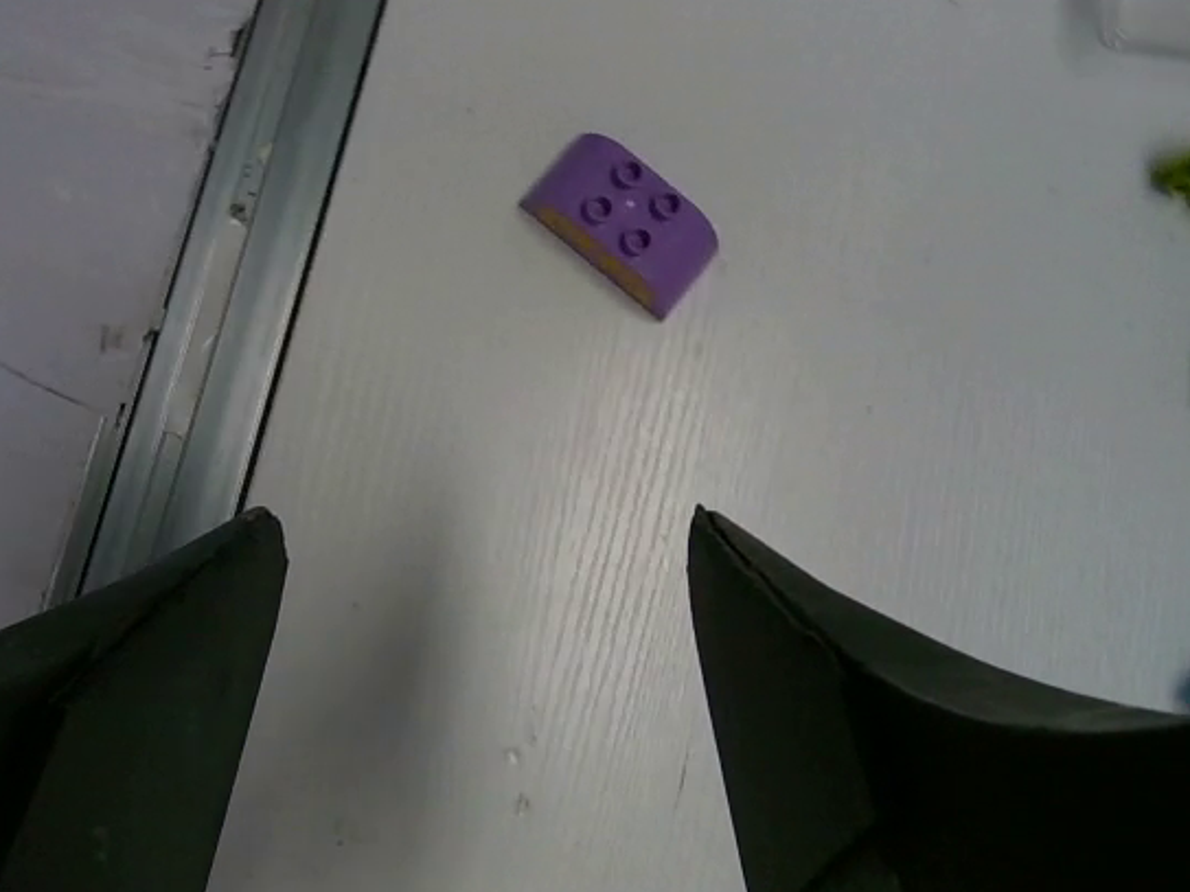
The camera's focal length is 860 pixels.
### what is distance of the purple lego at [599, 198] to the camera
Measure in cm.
The depth is 28 cm.

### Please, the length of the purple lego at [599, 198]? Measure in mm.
Somewhere around 60 mm.

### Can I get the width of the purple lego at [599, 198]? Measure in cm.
Roughly 4 cm.

